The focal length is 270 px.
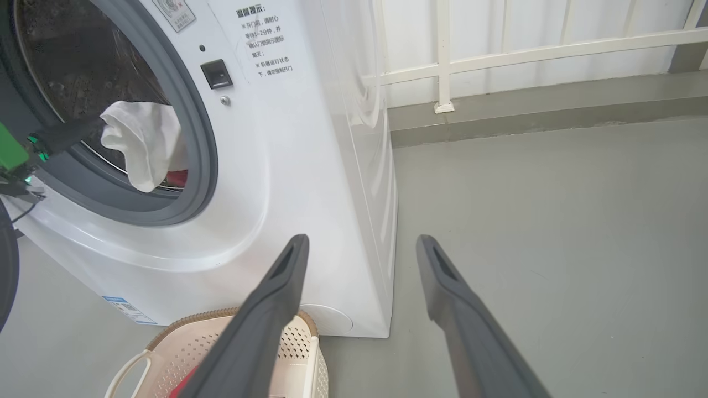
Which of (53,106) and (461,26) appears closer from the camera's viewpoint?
(53,106)

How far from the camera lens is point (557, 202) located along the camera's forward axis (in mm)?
621

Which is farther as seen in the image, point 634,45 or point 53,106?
point 634,45

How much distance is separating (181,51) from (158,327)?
0.63 m

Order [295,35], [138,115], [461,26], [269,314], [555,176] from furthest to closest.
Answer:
[461,26] → [555,176] → [138,115] → [295,35] → [269,314]

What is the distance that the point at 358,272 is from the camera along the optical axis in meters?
0.33

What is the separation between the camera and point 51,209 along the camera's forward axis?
1.264ft

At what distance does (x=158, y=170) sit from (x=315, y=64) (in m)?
0.23

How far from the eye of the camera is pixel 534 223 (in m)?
0.59

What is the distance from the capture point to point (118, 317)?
2.109 feet

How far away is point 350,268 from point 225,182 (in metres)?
0.17

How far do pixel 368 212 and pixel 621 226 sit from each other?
56.4cm

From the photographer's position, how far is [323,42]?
20.6 cm

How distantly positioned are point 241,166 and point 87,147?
0.31 meters

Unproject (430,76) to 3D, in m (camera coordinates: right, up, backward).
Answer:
(0.263, 0.410, -0.912)

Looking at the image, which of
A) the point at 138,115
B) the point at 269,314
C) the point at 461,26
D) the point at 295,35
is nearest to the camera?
the point at 269,314

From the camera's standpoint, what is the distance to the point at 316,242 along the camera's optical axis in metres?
0.31

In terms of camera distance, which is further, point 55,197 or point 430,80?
point 430,80

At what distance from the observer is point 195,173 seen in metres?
0.30

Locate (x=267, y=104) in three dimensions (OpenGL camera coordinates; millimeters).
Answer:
(-68, 75, -217)

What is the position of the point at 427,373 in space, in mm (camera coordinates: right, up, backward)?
(114, -266, -407)

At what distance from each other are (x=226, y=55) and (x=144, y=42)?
72mm

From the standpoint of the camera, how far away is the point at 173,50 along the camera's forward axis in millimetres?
221
